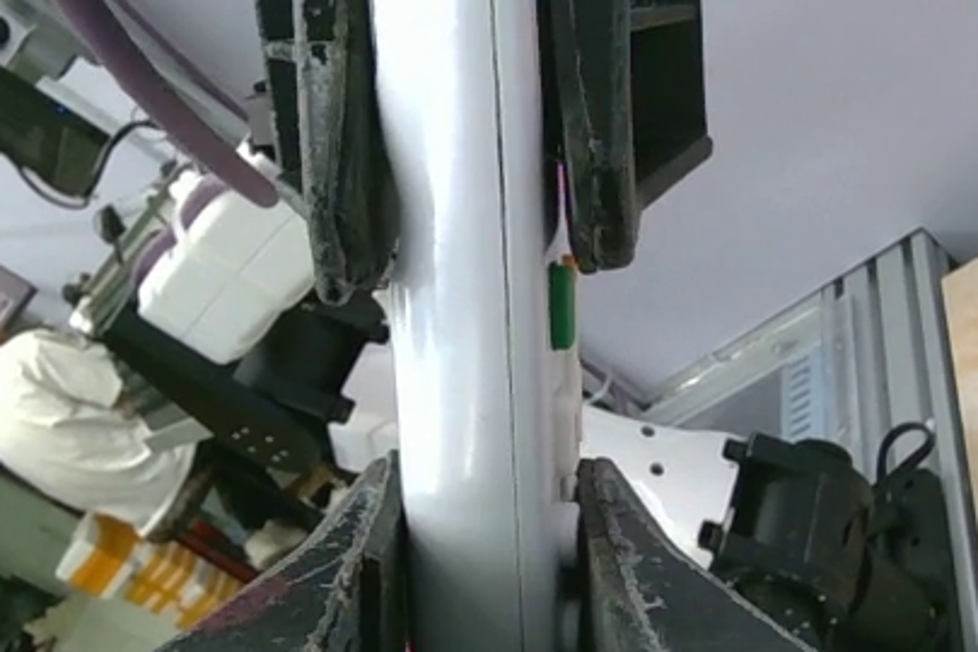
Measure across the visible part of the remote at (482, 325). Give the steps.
True size ≈ 1.6 cm
Edge pixels: (395, 331), (547, 321)
Apparent size = √((547 - 395)² + (331 - 321)²) = 152 px
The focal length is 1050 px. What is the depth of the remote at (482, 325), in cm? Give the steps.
Depth = focal length · true size / apparent size = 1050 · 1.6 / 152 = 11.1 cm
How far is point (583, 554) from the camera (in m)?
0.12
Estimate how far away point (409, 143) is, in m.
0.11
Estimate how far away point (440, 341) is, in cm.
11.0
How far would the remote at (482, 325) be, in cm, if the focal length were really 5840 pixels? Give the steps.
Depth = focal length · true size / apparent size = 5840 · 1.6 / 152 = 61.5 cm
